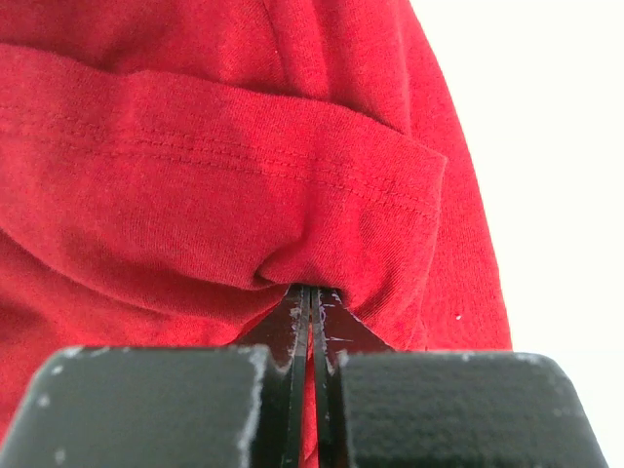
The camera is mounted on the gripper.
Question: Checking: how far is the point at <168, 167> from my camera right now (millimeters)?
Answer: 111 mm

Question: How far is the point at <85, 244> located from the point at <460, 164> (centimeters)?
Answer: 13.2 cm

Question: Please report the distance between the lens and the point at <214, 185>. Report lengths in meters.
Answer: 0.112 m

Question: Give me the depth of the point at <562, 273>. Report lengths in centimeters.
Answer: 20.4 cm

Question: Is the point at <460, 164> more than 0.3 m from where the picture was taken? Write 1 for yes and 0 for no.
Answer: 0

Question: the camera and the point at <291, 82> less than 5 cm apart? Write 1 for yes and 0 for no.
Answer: 0

